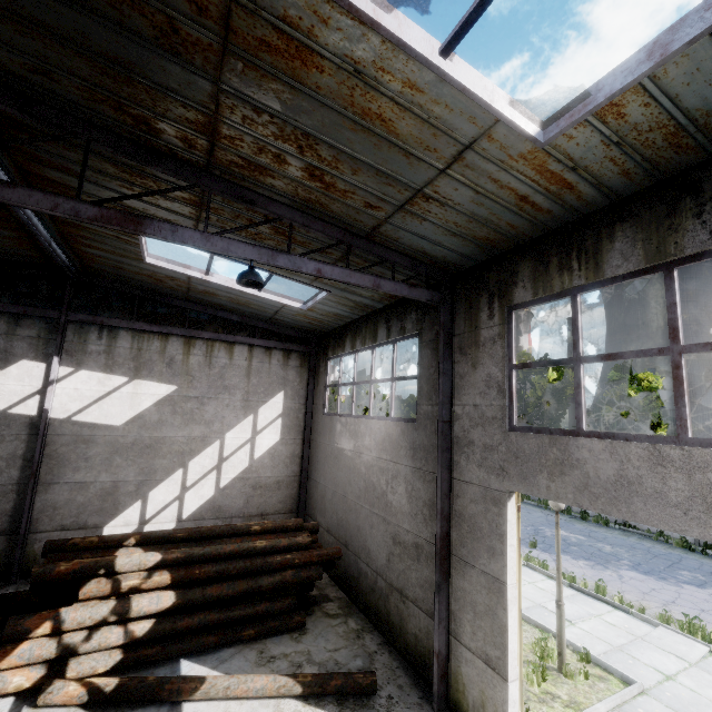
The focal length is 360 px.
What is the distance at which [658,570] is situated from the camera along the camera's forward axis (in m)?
13.0

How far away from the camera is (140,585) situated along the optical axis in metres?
7.12

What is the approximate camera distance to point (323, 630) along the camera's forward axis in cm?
817

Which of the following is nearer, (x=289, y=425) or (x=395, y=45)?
(x=395, y=45)

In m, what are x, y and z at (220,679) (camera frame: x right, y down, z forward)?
(-2.33, 5.58, 6.15)

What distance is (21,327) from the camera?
1024 cm

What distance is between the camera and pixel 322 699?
622 centimetres

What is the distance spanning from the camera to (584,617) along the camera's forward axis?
9422 mm

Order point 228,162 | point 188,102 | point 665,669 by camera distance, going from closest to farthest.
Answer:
point 188,102
point 228,162
point 665,669

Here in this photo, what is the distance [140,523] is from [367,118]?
492 inches

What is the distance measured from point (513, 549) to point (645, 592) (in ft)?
32.1

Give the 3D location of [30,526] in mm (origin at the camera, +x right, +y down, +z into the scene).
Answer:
(-8998, 4722, 9844)

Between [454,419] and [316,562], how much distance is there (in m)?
5.28

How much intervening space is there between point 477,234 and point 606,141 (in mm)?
2160

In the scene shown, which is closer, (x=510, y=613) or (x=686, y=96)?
(x=686, y=96)

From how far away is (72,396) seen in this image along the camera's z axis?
10.6 metres

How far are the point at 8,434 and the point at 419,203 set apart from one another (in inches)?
486

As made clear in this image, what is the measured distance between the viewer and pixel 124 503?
10.9m

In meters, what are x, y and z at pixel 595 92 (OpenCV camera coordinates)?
(2.33, -2.56, 3.46)

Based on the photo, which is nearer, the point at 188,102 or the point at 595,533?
the point at 188,102

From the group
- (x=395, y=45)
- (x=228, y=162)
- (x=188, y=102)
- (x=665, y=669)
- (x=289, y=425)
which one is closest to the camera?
(x=395, y=45)

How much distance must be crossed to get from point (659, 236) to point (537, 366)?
2170 mm

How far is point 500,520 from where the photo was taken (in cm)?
568
